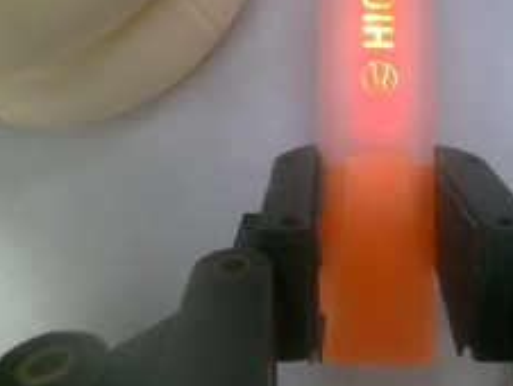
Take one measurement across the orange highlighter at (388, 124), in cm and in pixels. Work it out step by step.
Physical size ~ 1.9 cm
Edge pixels: (321, 125), (432, 124)
Size in the image = sqrt((432 - 321)**2 + (125 - 124)**2) = 111 px
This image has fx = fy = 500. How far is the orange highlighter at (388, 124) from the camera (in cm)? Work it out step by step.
Distance = focal length * physical size / size in the image = 500 * 1.9 / 111 = 8.6 cm
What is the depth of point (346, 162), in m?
0.08
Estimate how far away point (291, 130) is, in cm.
12.9
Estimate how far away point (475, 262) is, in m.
0.07
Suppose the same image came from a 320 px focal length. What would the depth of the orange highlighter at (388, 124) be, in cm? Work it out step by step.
Distance = focal length * physical size / size in the image = 320 * 1.9 / 111 = 5.5 cm
